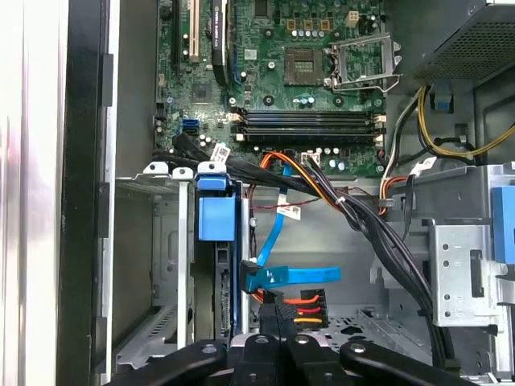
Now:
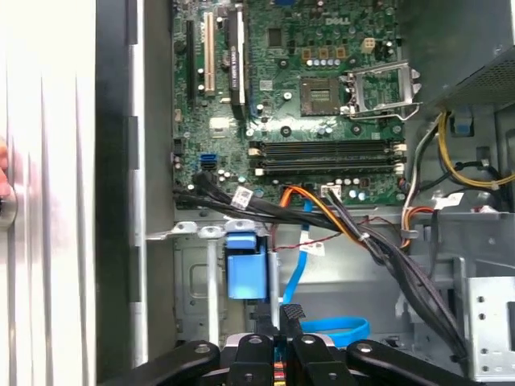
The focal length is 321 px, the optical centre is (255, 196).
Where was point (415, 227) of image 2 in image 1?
[392, 196]
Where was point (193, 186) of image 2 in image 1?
[174, 150]
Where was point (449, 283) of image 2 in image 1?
[424, 255]
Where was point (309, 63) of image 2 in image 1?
[294, 33]
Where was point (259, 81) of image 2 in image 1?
[244, 50]
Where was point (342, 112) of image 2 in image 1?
[325, 83]
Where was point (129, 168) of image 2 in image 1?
[102, 104]
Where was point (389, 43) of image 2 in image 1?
[372, 18]
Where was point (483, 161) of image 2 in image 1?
[461, 137]
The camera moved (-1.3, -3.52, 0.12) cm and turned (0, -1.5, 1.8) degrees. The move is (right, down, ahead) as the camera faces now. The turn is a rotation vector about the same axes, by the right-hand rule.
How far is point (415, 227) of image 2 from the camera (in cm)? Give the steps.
Match in image 1: (392, 196)
Lens distortion: small
With the camera's turn undone = (392, 196) rotated by (0, 1.5, -1.8) degrees = (402, 192)
Disparity in y = 192 - 227 = -35 px
Pixels from centre = 192 - 196 = -4 px
Depth = (focal length * move down - pixels from centre * move ahead) / disparity = (321 * (-3.52) - (-4) * 0.12) / (-35) = (-1129.92 - (-0.48)) / (-35) = -1129.44 / (-35) = 32.3 cm
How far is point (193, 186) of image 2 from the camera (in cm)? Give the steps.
Match in image 1: (174, 150)
Lens distortion: small
With the camera's turn undone = (174, 150) rotated by (0, 1.5, -1.8) degrees = (181, 153)
Disparity in y = 153 - 186 = -33 px
Pixels from centre = 153 - 196 = -43 px
Depth = (focal length * move down - pixels from centre * move ahead) / disparity = (321 * (-3.52) - (-43) * 0.12) / (-33) = (-1129.92 - (-5.16)) / (-33) = -1124.76 / (-33) = 34.1 cm
